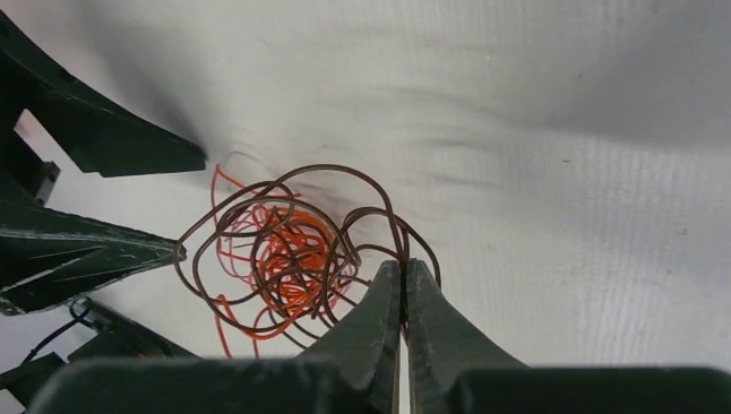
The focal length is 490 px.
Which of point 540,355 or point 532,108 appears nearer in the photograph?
point 532,108

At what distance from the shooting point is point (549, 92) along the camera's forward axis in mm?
160

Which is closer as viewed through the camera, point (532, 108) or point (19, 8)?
point (532, 108)

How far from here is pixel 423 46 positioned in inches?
7.12

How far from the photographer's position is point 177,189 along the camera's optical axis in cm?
35.9

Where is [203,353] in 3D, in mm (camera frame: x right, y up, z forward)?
(-165, -151, 516)

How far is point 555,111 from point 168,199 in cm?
30.3

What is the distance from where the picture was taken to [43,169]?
0.31 meters

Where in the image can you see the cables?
(285, 251)

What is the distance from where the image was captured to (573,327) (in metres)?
0.20

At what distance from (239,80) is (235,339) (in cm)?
26.7

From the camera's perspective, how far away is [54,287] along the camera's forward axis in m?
0.27

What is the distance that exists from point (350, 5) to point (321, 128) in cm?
6.3

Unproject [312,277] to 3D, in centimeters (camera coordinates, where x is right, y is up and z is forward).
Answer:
(-2.9, -3.9, 27.6)

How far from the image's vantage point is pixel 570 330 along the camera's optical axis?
0.21 m

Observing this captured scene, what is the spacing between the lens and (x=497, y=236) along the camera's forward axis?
0.20 m

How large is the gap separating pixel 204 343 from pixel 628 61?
466 millimetres

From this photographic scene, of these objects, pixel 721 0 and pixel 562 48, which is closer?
pixel 721 0
